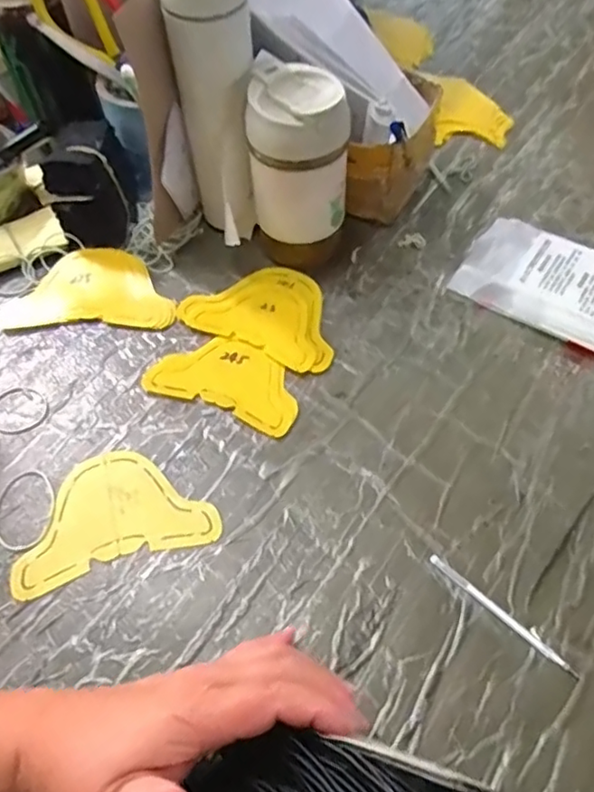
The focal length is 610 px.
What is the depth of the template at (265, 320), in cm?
54.7
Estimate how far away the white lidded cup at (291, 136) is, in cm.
52.7
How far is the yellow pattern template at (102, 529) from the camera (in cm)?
44.5
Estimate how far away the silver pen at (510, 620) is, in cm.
40.0
